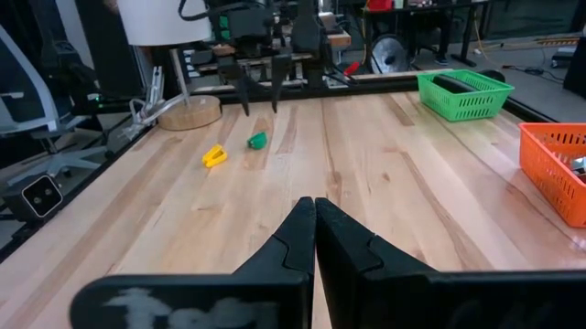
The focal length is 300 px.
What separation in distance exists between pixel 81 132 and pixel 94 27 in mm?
1193

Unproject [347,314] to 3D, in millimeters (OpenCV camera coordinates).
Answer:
(13, 36, 71)

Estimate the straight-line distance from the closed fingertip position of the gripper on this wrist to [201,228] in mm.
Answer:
271

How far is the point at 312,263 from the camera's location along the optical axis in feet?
0.211

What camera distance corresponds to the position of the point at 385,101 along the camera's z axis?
2.211 feet

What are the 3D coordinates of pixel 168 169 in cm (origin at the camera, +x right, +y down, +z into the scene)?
(-19.9, 1.0, 48.3)

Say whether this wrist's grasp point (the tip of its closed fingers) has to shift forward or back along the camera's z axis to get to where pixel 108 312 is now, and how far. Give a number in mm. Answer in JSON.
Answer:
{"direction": "back", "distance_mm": 75}

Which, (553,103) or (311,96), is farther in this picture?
(553,103)

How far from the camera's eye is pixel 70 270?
30.7 centimetres

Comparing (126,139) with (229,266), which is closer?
(229,266)

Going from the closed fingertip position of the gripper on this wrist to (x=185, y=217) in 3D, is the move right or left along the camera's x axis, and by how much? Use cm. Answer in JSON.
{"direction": "left", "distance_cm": 14.2}

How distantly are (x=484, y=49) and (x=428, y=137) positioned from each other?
4.522 metres

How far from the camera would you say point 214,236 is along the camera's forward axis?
33.5cm

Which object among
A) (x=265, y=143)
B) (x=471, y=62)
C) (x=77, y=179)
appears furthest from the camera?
(x=471, y=62)

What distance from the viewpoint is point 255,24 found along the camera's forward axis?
1.222 feet

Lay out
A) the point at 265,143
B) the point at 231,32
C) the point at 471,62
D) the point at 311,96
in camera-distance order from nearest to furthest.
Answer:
the point at 231,32, the point at 265,143, the point at 311,96, the point at 471,62

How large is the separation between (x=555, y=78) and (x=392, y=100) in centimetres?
350.9

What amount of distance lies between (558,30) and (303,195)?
5.306m

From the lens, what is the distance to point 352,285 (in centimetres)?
6.6

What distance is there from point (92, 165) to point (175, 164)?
230.7 cm

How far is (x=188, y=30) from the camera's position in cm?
56.3

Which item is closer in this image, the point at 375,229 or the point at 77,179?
the point at 375,229

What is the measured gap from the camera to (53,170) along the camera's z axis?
7.589 ft

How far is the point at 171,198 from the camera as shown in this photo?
40.7 cm

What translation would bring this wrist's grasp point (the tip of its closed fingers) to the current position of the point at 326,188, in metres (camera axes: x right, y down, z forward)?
(0.036, 0.015, 0.289)

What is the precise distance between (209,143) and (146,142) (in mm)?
140

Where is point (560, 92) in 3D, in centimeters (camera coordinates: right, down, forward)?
(244.1, -63.9, 267.7)
